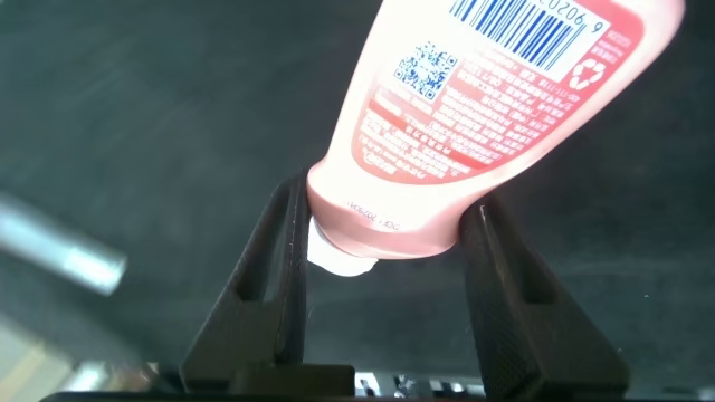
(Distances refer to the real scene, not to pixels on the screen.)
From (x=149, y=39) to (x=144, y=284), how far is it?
26.0cm

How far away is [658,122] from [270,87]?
0.154 meters

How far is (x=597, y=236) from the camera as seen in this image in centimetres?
17.0

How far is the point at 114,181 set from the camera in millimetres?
252

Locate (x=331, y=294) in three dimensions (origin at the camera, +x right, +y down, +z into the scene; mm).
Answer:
(-18, 66, 270)

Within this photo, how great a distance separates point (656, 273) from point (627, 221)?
3.8 cm

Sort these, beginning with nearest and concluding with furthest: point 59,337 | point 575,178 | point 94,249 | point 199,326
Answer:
point 575,178 < point 94,249 < point 199,326 < point 59,337

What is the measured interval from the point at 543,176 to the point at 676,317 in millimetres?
116

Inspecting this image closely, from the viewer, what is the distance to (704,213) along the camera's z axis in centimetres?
14.8

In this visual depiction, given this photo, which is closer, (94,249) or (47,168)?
(47,168)

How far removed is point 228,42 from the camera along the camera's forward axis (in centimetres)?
15.6

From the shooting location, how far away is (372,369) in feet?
1.124

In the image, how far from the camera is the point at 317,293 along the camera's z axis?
274mm

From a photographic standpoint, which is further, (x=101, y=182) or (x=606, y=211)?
(x=101, y=182)

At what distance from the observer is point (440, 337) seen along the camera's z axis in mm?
273

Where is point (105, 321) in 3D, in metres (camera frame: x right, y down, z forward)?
(-0.315, 0.147, 0.454)

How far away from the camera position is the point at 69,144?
0.240 metres

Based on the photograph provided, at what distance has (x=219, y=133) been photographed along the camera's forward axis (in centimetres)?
19.2

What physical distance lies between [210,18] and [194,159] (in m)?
0.086

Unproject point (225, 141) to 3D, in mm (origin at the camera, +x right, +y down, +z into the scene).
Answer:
(-70, -34, 195)

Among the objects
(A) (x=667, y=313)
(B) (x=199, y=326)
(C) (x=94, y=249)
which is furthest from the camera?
(B) (x=199, y=326)

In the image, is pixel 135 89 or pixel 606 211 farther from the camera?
pixel 135 89

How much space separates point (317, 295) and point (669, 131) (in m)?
0.225
